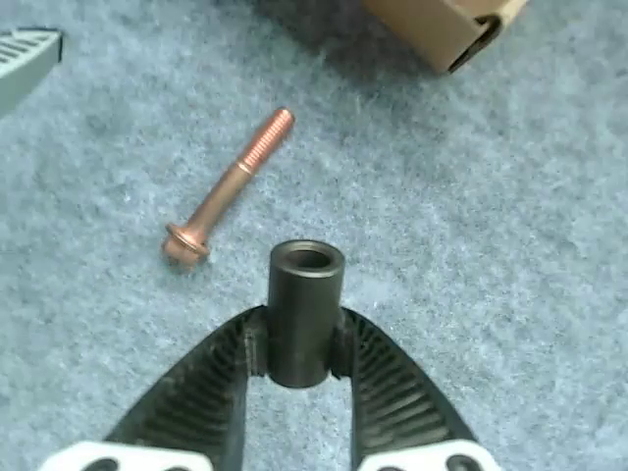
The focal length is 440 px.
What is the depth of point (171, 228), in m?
0.177
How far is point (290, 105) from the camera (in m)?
0.184
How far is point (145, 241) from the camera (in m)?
0.188
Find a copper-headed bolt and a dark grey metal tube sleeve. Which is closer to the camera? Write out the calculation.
Copper-headed bolt: pixel (183, 245), depth: about 17.6 cm
Dark grey metal tube sleeve: pixel (301, 274), depth: about 9.8 cm
Compare the depths: 9.8 < 17.6
Closer: dark grey metal tube sleeve
